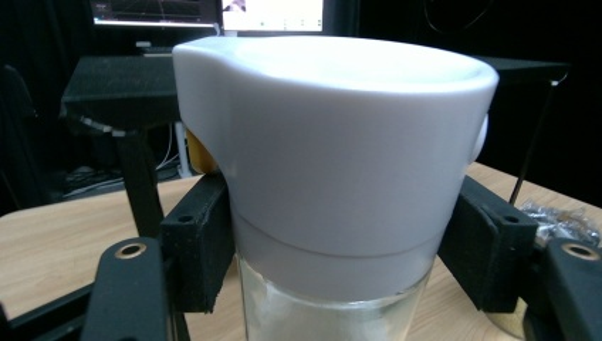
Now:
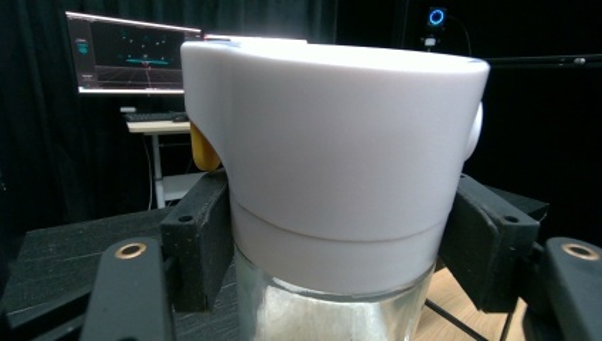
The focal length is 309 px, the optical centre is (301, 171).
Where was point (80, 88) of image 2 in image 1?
[95, 19]
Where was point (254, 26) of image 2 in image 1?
out of view
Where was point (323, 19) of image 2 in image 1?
out of view
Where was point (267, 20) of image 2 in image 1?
out of view
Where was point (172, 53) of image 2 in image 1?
out of view
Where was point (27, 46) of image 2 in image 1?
out of view
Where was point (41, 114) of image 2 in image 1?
[60, 49]
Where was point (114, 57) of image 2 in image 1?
out of view
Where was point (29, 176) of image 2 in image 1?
[55, 113]
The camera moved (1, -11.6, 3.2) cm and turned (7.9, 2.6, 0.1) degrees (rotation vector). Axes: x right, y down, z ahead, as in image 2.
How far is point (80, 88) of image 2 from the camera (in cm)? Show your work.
In image 1: (95, 19)
Lens distortion: small
Corrected for the turn = (95, 19) rotated by (-7.9, -2.6, -0.1) degrees = (86, 65)
Parallax in y = 65 - 88 = -23 px
Pixels from centre = 65 - 171 = -106 px
Depth = (focal length · move down - pixels from centre · move ahead) / parallax = (309 · (-11.6) - (-106) · 3.2) / (-23) = (-3584.4 - (-339.2)) / (-23) = -3245.2 / (-23) = 141.1 cm
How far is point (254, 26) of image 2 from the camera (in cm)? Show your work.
In image 1: out of view, so can't triangulate
Estimated depth ≈ 204.1 cm
